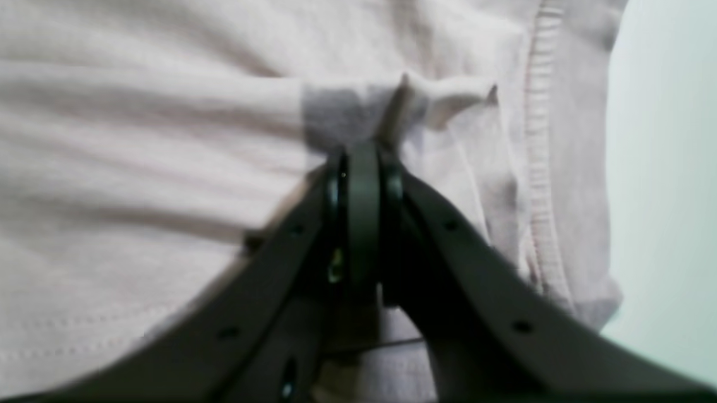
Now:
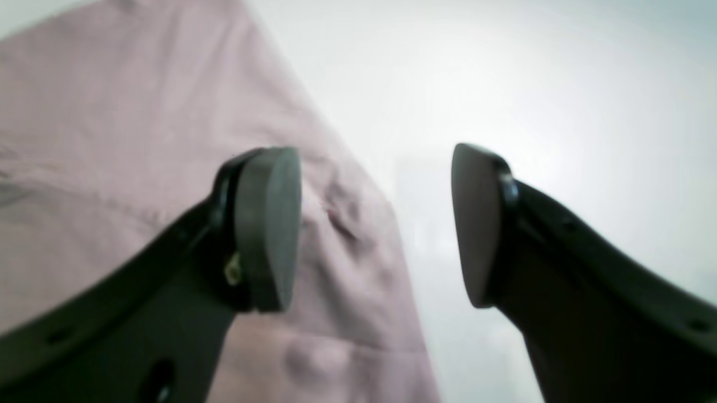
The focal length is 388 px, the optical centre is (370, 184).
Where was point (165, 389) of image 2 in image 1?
on the gripper
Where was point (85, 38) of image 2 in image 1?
out of view
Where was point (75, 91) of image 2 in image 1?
out of view
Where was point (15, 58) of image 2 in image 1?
out of view
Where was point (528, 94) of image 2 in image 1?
out of view
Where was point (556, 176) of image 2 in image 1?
out of view
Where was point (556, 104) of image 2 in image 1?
out of view
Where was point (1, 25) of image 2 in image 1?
out of view
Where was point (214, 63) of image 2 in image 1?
out of view
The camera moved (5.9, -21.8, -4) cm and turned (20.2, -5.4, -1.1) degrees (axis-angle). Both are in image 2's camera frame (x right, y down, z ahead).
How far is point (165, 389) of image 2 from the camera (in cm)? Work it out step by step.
Match in image 1: it moves with the camera, so can't triangulate
Depth by eye: about 6.7 cm
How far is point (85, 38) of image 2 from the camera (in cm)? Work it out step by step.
Match in image 1: out of view, so can't triangulate
Depth by eye: about 23.2 cm
